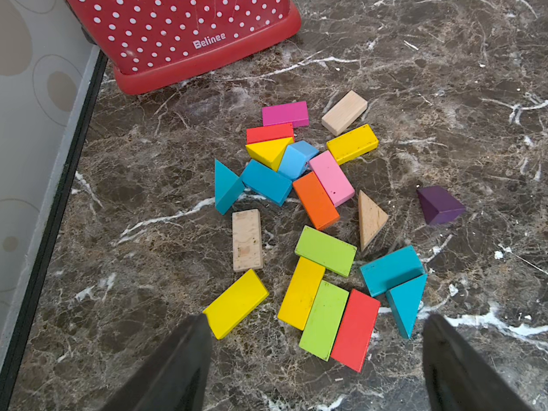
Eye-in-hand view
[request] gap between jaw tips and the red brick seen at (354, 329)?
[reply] 21 cm
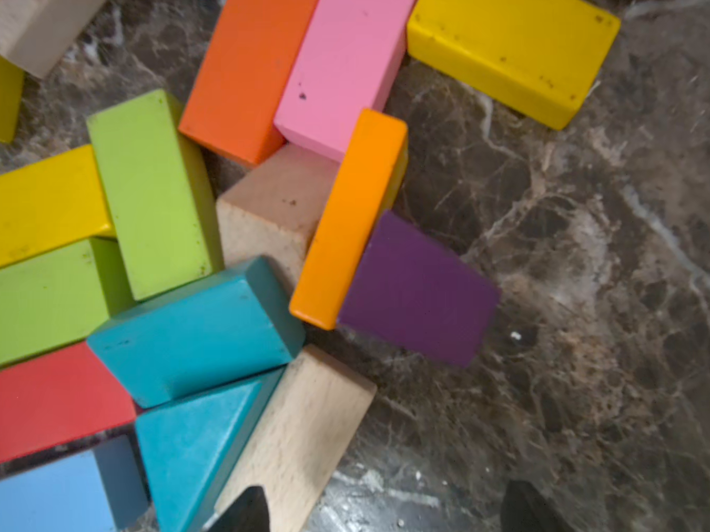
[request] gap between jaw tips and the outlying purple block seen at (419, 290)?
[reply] 5 cm
